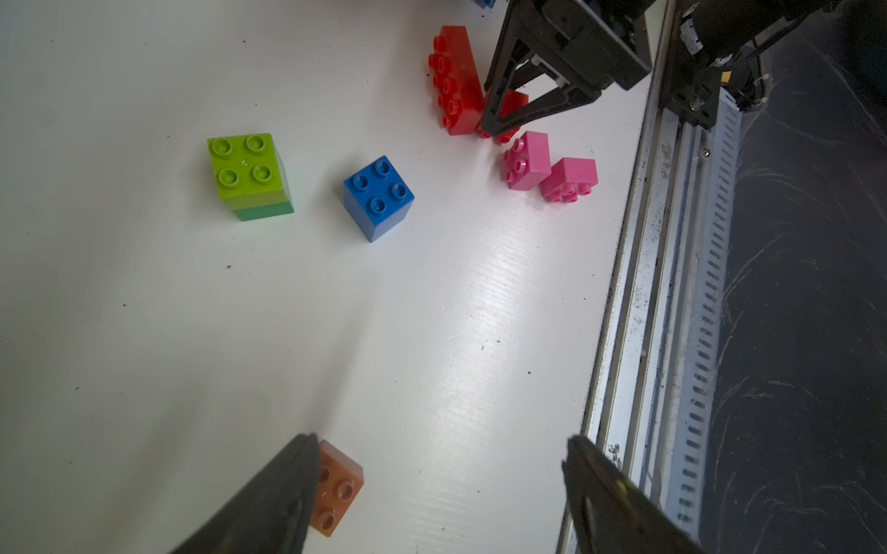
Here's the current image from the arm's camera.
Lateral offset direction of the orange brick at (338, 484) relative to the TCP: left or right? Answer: Left
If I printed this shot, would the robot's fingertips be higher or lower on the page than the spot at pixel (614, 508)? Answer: Higher
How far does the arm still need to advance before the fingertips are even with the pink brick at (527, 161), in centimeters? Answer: 18.4 centimeters
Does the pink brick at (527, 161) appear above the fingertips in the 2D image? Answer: Yes
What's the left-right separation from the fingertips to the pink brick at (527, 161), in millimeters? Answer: Right 66 millimeters
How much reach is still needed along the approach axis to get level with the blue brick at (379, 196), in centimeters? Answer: 12.6 centimeters
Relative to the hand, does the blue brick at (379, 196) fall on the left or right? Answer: Left
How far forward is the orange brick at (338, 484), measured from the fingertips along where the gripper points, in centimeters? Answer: 4.0 centimeters
